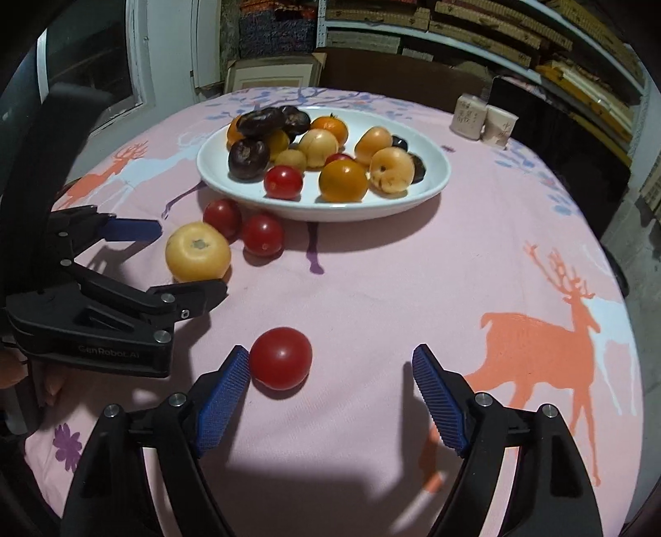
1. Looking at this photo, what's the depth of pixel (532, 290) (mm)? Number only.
167
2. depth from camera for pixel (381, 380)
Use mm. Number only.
125
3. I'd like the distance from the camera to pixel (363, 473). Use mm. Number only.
94
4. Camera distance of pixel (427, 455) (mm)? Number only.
99
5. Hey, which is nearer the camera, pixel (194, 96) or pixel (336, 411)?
pixel (336, 411)
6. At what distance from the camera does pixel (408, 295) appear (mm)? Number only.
159
